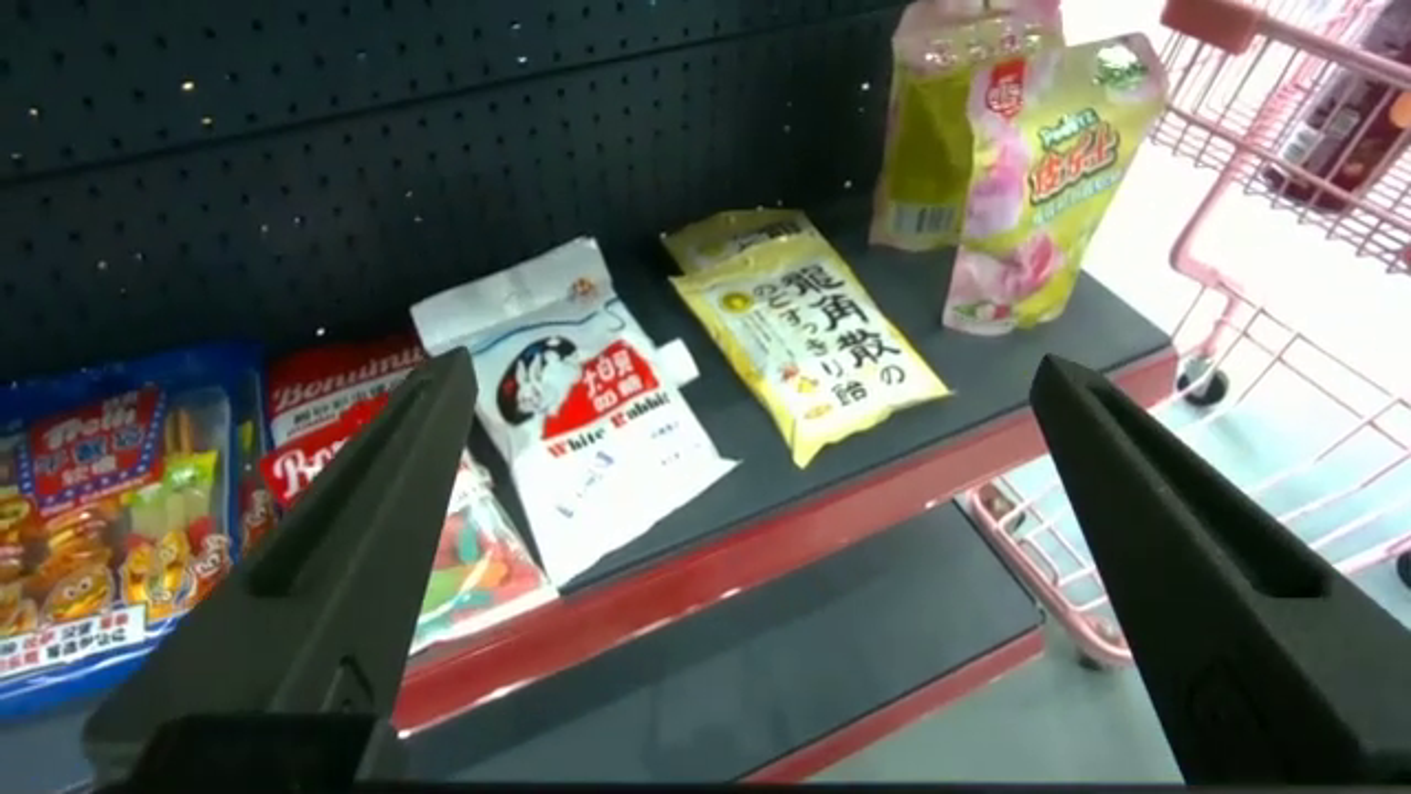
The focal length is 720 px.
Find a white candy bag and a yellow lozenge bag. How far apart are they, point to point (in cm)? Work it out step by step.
White candy bag: pixel (596, 431), depth ≈ 45.8 cm
Yellow lozenge bag: pixel (821, 353), depth ≈ 51.6 cm
Difference in the image plane ≈ 16.2 cm
Depth difference = 51.6 − 45.8 = 5.8 cm
Straight-line distance = √(difference in the image plane² + depth difference²) = √(16.2² + 5.8²) = 17.2 cm
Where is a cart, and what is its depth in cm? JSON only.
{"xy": [1257, 56], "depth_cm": 48.8}
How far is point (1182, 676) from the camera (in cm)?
8.7
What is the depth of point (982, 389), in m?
0.535
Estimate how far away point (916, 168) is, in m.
0.583
